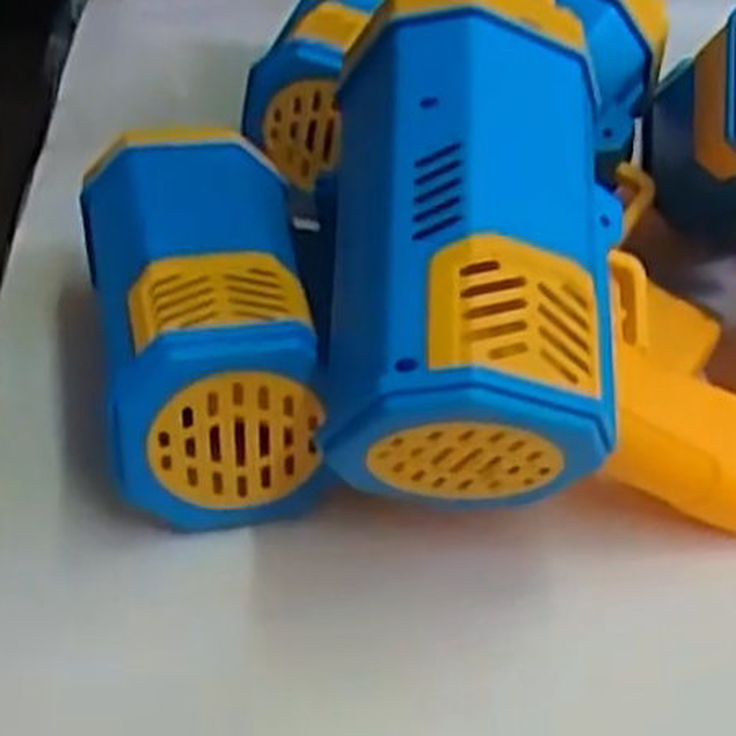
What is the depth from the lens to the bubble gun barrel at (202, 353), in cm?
40.7
